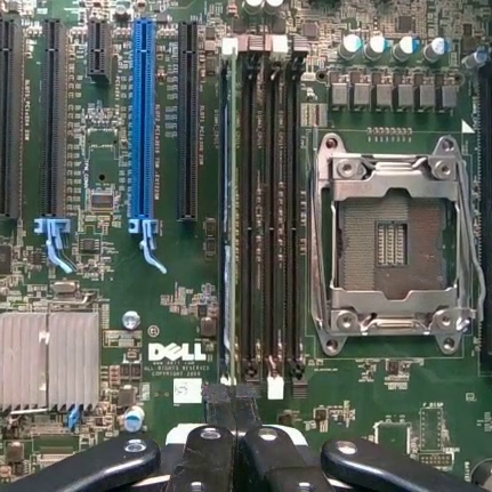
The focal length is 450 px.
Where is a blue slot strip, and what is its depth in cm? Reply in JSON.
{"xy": [143, 224], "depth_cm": 19.6}
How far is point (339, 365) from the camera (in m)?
0.21
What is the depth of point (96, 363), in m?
0.20
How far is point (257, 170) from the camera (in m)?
0.21
